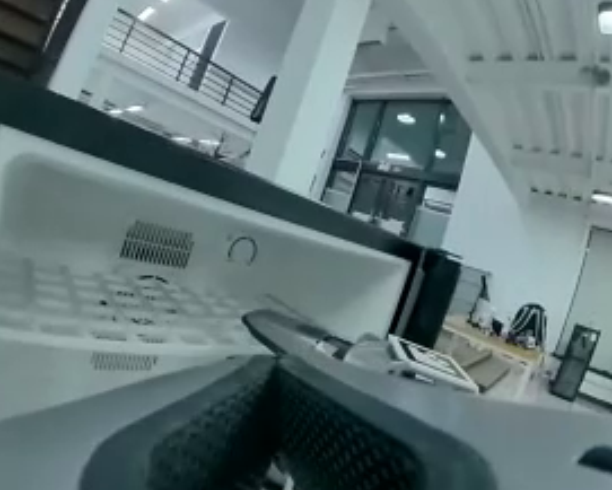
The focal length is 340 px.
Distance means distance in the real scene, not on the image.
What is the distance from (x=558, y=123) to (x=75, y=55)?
3.967m

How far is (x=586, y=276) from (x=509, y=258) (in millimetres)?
1297

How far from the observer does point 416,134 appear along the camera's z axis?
6002mm

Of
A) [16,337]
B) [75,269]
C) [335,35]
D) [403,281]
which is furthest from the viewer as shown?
[335,35]

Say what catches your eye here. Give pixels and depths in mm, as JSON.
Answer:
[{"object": "open fridge", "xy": [127, 281], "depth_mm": 334}]

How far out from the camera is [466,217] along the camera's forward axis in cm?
589.8

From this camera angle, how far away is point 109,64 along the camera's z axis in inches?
157.50

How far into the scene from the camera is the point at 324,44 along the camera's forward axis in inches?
50.75

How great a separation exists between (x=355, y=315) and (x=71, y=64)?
1.177 m

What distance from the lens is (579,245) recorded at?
4.874 metres

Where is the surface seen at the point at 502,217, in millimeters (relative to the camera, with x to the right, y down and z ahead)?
(3436, -403, 5600)

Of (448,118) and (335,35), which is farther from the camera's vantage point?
(448,118)

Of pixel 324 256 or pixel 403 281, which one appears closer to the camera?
pixel 403 281

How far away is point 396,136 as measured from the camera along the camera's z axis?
20.320 feet

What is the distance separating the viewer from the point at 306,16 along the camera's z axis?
137.6cm

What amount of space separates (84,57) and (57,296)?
1.104 meters

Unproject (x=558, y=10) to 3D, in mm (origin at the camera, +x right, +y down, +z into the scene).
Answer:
(1603, -1371, 1560)

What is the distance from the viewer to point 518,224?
544.6 centimetres
